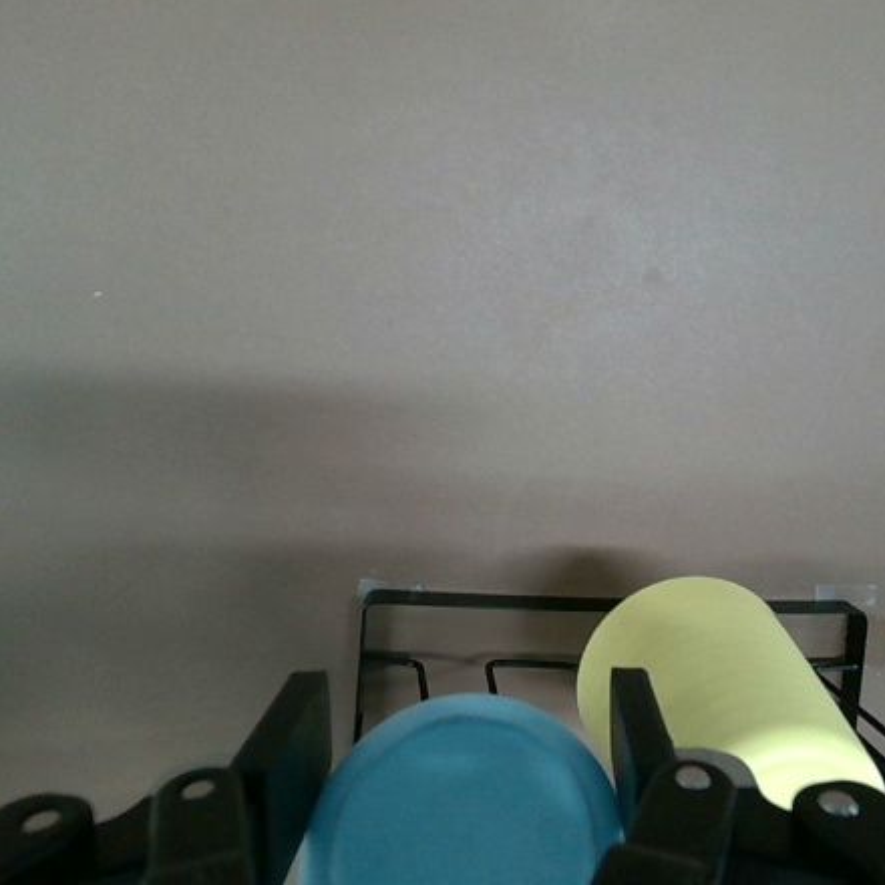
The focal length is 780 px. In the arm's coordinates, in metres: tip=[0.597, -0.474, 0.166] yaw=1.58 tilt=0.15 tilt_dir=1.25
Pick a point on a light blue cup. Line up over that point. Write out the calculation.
Light blue cup: at (463, 795)
Where the gripper would land: (470, 705)
Gap right in the image ~ -0.004 m
Gap up in the image ~ 0.006 m (measured in the arm's xy plane; from this camera angle, the point appears below the landing spot)
Image right, in the arm's axes = (cos(yaw), sin(yaw)) = (cos(1.58), sin(1.58)) = (-0.009, 1.000)
Image up, in the arm's axes = (-sin(yaw), cos(yaw)) = (-1.000, -0.009)
Move = gap right * image right + gap up * image up = -0.004 * (-0.009, 1.000) + 0.006 * (-1.000, -0.009) = (-0.006, -0.004) m
Goal = tip + move = (0.597, -0.474) + (-0.006, -0.004) = (0.591, -0.478) m
Distance to move = sqrt((-0.006)**2 + (-0.004)**2) = 0.007 m
Lined up before moving (within 0.02 m)? 0.007 < 0.02, so yes
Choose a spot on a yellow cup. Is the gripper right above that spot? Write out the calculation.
Yellow cup: at (725, 684)
Where the gripper would land: (470, 705)
Gap right in the image ~ 0.073 m
Gap up in the image ~ -0.022 m (measured in the arm's xy plane; from this camera angle, the point appears above the landing spot)
Image right, in the arm's axes = (cos(yaw), sin(yaw)) = (cos(1.58), sin(1.58)) = (-0.009, 1.000)
Image up, in the arm's axes = (-sin(yaw), cos(yaw)) = (-1.000, -0.009)
Move = gap right * image right + gap up * image up = 0.073 * (-0.009, 1.000) + (-0.022) * (-1.000, -0.009) = (0.021, 0.073) m
Goal = tip + move = (0.597, -0.474) + (0.021, 0.073) = (0.618, -0.401) m
Distance to move = sqrt(0.021**2 + 0.073**2) = 0.076 m
Lined up (within 0.02 m)? 0.076 >= 0.02, so no
